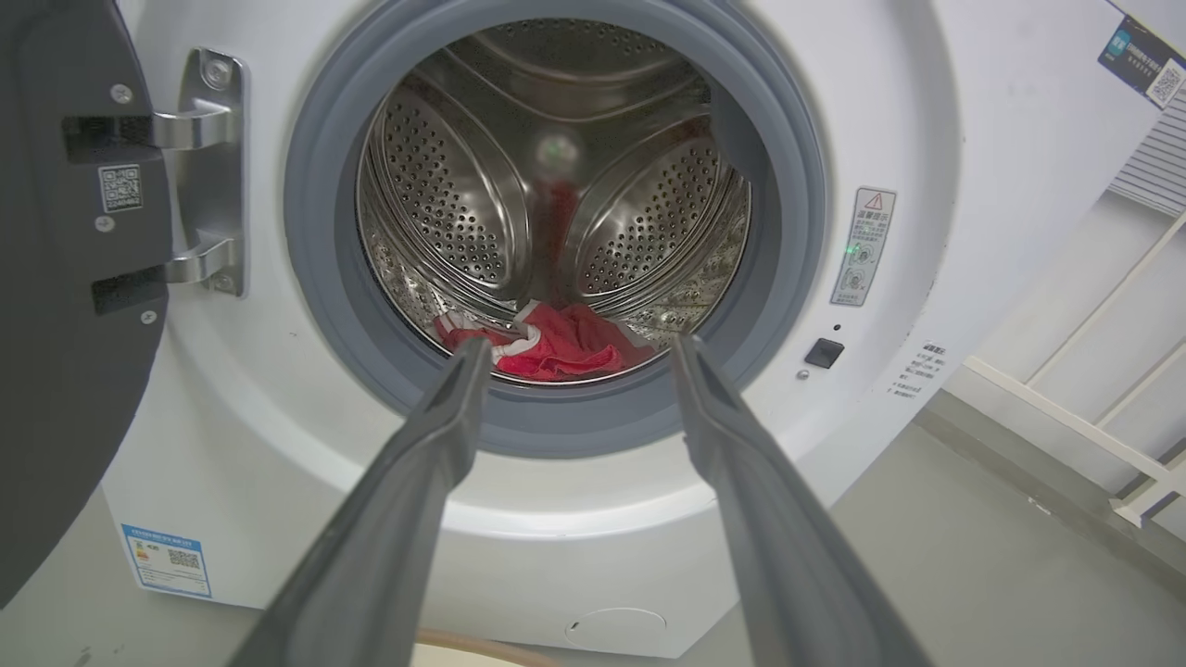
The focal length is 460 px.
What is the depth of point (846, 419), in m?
0.36
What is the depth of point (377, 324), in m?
0.35
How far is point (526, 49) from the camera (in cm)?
55.6
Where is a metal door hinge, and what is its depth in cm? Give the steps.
Position in the image: (199, 131)
Endpoints: (198, 48), (199, 282)
Apparent span = sqrt((199 - 198)^2 + (282 - 48)^2) = 234 px
Physical span: about 12.5 cm
Depth = focal length * physical span / apparent span = 460 * 12.5 / 234 = 24.6 cm
